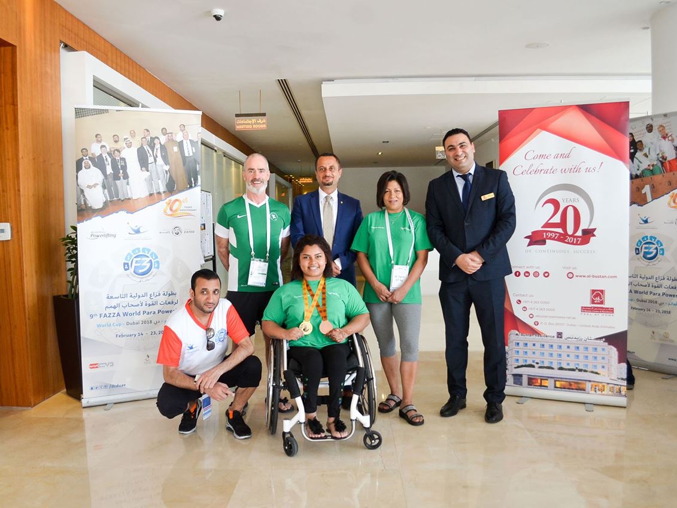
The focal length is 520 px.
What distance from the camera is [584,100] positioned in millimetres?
7486

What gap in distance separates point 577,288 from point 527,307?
0.34 meters

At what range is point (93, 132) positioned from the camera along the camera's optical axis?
3490 millimetres

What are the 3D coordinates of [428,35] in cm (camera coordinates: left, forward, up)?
(-89, 513, 217)

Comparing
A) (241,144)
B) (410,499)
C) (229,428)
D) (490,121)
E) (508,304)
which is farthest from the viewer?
(241,144)

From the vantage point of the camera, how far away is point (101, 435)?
3.03 metres

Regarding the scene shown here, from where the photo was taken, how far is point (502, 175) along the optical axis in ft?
10.7

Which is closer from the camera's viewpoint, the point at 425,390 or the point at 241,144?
the point at 425,390

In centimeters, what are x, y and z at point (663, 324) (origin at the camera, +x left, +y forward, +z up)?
(-267, 430, -58)

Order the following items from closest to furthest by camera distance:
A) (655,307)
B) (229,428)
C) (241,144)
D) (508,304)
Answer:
(229,428) → (508,304) → (655,307) → (241,144)

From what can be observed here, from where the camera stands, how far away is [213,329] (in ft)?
9.69

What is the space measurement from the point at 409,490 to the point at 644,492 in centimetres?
103

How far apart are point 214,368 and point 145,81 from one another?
4456mm

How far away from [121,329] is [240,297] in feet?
3.20

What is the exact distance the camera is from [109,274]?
353 cm

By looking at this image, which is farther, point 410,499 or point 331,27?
point 331,27

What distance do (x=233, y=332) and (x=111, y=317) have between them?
1.11m

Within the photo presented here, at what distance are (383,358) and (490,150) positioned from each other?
9147 millimetres

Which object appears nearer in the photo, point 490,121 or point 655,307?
point 655,307

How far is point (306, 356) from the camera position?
2.72 m

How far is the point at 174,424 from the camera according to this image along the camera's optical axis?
319 centimetres

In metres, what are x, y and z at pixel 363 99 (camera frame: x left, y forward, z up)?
(-0.33, 7.07, 2.12)

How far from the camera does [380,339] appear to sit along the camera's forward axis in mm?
3309
